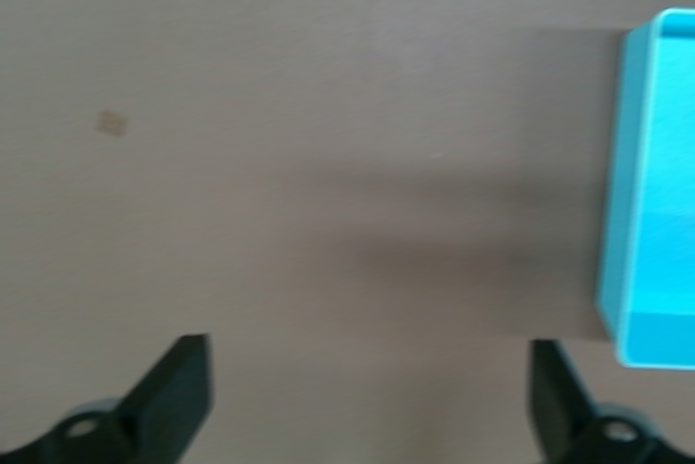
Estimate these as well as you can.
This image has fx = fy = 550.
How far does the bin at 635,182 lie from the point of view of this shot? 48.0 centimetres
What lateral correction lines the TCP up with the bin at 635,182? right by 21.1 centimetres
